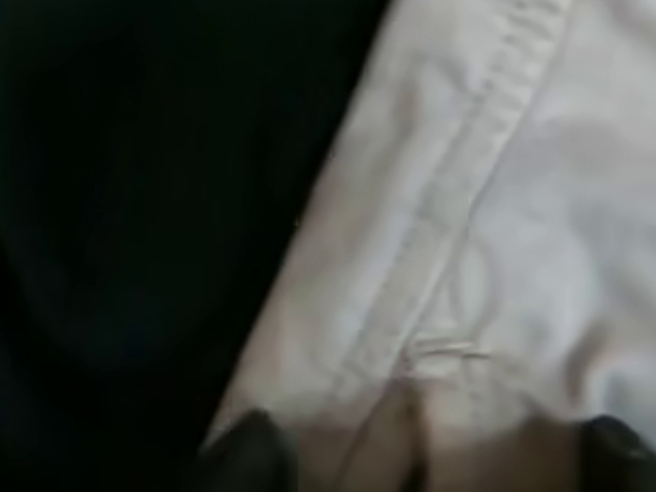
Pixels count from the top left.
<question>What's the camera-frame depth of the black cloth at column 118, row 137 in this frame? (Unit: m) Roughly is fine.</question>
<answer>approximately 0.11 meters</answer>
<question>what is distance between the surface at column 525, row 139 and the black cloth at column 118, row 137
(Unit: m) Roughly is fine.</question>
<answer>approximately 0.06 meters</answer>
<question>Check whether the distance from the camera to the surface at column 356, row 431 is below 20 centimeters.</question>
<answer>yep</answer>
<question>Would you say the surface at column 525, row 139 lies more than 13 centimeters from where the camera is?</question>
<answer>nope</answer>
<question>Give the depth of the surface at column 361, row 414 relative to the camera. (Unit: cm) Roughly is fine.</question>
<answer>approximately 9 centimeters</answer>
